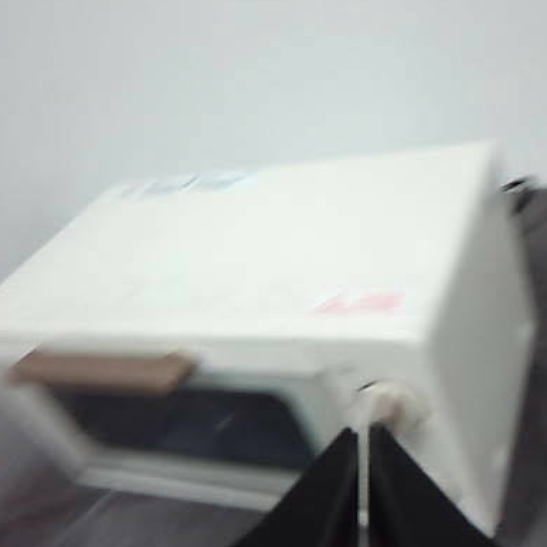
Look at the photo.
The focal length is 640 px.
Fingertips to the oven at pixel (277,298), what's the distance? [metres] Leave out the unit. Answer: 0.246
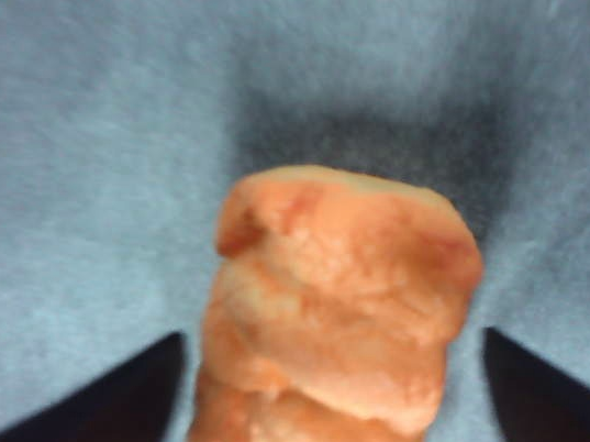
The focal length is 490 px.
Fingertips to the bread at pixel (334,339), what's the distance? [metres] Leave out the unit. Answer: 0.039
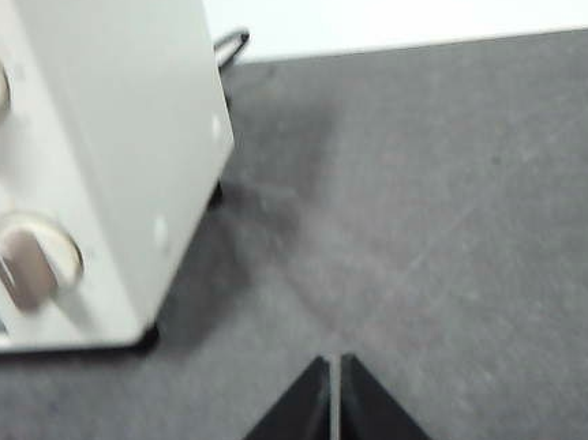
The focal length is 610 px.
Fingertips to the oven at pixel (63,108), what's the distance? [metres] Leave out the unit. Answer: 0.161
